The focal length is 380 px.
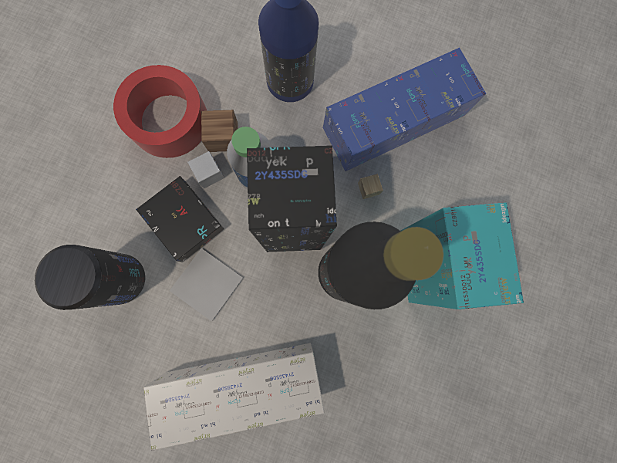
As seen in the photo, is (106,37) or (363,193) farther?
(106,37)

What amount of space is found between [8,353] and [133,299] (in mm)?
170

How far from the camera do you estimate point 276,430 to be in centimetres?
47.8

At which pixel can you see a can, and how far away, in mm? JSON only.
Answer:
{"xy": [87, 278], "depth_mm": 379}

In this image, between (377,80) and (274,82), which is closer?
(274,82)

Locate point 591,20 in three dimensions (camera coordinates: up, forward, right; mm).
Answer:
(324, 579, 435)

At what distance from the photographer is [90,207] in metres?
0.511

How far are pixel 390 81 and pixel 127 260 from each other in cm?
39.9

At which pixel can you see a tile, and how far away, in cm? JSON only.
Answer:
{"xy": [206, 284], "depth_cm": 49.6}

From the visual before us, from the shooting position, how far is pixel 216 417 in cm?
41.1

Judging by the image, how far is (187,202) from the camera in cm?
48.9

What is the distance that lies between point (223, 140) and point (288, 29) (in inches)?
6.16

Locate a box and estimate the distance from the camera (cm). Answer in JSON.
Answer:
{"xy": [402, 109], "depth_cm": 47.8}

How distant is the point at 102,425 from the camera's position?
47.2 cm

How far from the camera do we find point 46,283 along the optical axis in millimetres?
376

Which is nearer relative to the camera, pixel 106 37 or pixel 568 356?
pixel 568 356

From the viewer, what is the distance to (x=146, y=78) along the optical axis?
490 millimetres

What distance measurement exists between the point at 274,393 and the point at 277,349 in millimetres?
77

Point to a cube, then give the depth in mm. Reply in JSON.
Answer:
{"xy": [370, 186], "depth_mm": 504}

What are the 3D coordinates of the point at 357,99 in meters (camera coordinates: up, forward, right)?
(0.168, 0.478, 0.062)

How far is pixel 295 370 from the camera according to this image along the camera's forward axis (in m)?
0.421
